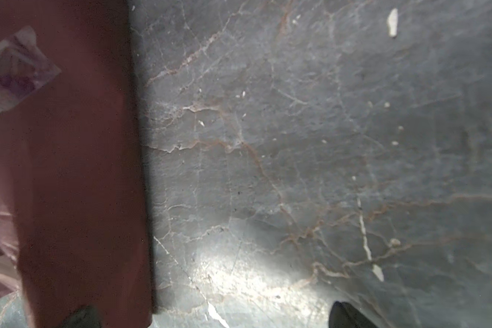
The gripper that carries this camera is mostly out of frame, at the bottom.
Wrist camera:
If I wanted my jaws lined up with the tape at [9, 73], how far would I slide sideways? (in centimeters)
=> I'd say 8.7 centimeters to the left.
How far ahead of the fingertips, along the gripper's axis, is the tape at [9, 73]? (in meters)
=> Still 0.046 meters.
